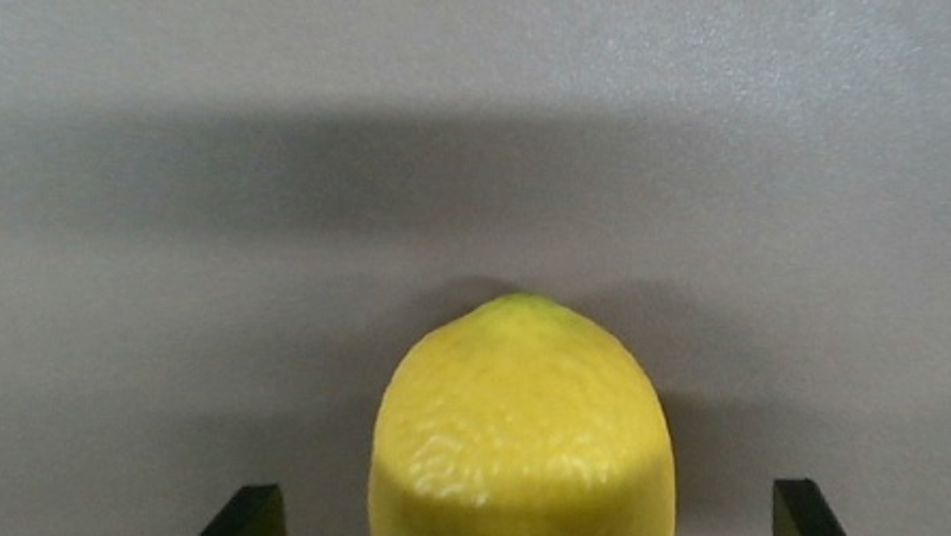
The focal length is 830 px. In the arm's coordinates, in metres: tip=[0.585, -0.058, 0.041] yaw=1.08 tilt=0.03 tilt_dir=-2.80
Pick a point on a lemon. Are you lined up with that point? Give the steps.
Lemon: at (525, 500)
Spot straight below the gripper: (531, 494)
Offset right in the image ≈ -0.001 m
Offset up in the image ≈ 0.002 m
Image right, in the arm's axes = (cos(yaw), sin(yaw)) = (cos(1.08), sin(1.08)) = (0.471, 0.882)
Image up, in the arm's axes = (-sin(yaw), cos(yaw)) = (-0.882, 0.471)
Move = offset right × image right + offset up × image up = -0.001 × (0.471, 0.882) + 0.002 × (-0.882, 0.471) = (-0.002, 0.000) m
Goal = tip + move = (0.585, -0.058) + (-0.002, 0.000) = (0.583, -0.058) m
Length of the move = √((-0.002)² + 0.000²) = 0.002 m
Lined up (within 0.02 m)? 0.002 < 0.02, so yes
